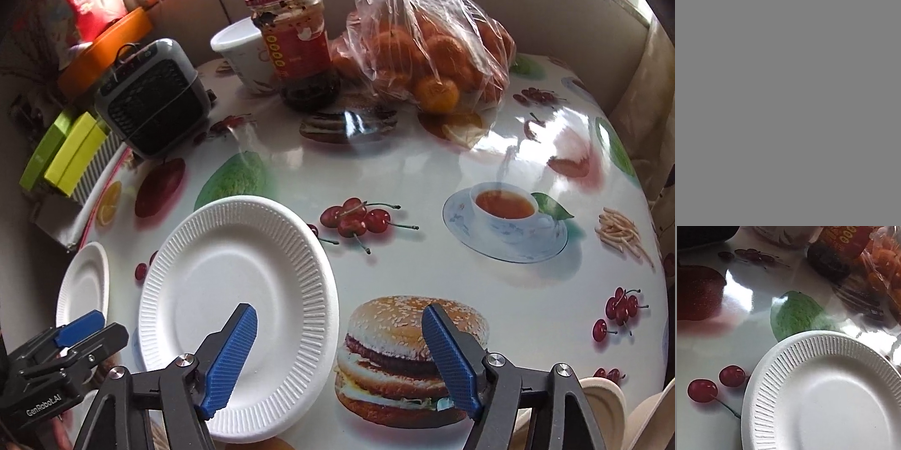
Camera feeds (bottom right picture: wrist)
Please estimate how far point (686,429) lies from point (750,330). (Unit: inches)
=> approx. 3.9 inches
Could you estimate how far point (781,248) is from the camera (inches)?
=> approx. 12.7 inches
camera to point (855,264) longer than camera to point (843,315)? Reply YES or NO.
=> YES
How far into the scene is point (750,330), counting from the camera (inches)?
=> approx. 8.1 inches
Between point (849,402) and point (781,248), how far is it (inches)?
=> approx. 8.8 inches
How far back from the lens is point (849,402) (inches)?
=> approx. 8.0 inches
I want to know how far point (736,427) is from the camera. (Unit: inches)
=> approx. 5.9 inches
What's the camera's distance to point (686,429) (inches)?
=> approx. 5.3 inches
